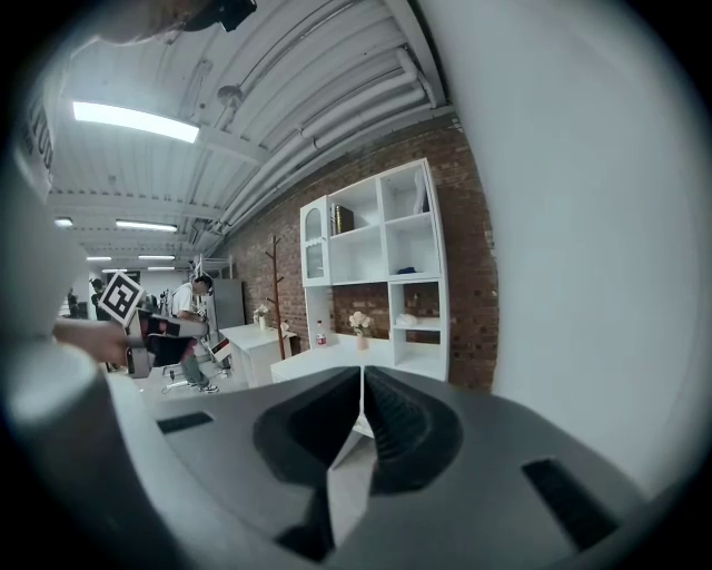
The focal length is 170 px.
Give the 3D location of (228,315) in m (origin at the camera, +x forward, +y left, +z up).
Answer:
(2.440, 2.263, -0.544)

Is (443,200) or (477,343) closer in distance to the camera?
(477,343)

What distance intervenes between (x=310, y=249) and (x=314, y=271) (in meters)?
0.168

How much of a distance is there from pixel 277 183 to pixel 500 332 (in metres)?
2.688

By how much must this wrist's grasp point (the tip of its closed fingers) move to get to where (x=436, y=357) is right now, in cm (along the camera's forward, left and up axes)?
(81.2, -46.9, -39.4)

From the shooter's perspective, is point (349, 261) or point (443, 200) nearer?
point (443, 200)

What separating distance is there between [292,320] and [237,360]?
923 mm

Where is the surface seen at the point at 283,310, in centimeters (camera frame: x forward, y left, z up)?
(203.7, 98.9, -33.5)

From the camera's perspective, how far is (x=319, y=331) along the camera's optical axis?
4.401ft

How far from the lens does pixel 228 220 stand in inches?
106.10

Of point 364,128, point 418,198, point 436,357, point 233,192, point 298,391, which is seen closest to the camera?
point 298,391

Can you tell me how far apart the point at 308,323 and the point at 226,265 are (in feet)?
11.290

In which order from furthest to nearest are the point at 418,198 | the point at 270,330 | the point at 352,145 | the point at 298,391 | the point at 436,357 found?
the point at 270,330, the point at 352,145, the point at 436,357, the point at 418,198, the point at 298,391

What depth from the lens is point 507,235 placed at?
63.4 centimetres

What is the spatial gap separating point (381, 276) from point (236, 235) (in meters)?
3.503

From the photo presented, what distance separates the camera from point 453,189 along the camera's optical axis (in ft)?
3.195

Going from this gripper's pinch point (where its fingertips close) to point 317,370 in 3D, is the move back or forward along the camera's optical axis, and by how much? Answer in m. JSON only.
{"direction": "forward", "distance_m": 0.842}

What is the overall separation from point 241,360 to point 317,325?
1.218 meters

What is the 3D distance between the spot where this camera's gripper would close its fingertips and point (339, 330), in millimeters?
1480

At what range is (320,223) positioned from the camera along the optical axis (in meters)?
1.173

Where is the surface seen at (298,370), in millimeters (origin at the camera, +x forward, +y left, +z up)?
(943, 381, -535)

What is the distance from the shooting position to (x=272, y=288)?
2174mm

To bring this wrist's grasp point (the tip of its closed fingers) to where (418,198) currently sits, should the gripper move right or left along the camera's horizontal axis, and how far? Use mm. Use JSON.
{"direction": "right", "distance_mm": 317}

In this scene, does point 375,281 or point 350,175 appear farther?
point 350,175

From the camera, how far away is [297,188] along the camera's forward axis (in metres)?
1.868

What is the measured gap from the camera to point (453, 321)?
1.009 metres

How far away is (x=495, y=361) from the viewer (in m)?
0.854
